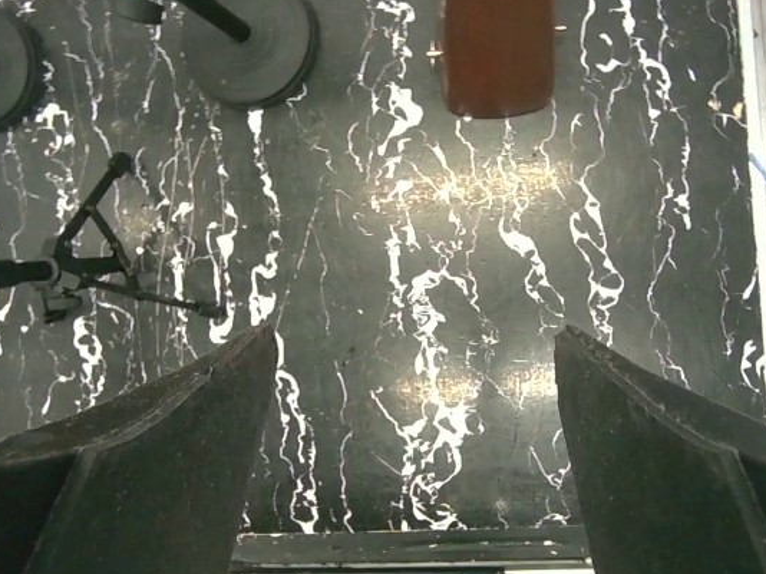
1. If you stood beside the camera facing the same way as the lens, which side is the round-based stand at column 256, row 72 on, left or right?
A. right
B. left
B.
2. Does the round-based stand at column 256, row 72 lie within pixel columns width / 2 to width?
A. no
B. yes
A.
